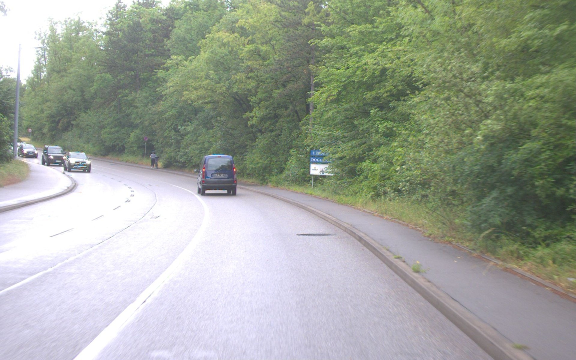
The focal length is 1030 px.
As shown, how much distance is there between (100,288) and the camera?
12.4 m

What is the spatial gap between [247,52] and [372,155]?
76.1ft

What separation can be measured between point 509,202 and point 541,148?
1159 mm

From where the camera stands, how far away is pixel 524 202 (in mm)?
15204

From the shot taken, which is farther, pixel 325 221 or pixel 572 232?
pixel 325 221

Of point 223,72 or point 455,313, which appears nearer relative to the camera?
point 455,313

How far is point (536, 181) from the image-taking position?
14.6 m

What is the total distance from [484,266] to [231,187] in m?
32.0

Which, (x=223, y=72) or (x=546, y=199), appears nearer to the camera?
(x=546, y=199)

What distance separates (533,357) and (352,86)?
29.6 meters

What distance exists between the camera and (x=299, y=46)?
51.1 m

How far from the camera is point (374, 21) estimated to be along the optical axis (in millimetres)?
40575

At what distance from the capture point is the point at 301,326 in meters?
9.63

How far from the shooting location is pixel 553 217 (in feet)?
49.6

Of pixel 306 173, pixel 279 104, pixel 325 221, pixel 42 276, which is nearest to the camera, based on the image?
pixel 42 276

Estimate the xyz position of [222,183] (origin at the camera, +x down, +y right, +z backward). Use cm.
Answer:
(30, -281, -4554)

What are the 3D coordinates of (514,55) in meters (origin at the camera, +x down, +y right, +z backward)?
(-2.46, 4.69, -21.14)

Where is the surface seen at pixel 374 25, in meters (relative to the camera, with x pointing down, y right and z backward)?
(-5.93, 3.49, -40.58)

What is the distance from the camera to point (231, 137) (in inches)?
2931

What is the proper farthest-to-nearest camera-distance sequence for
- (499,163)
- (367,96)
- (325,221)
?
(367,96), (325,221), (499,163)

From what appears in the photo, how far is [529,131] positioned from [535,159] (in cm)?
98

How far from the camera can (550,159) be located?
47.4ft

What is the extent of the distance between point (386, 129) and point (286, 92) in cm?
1963
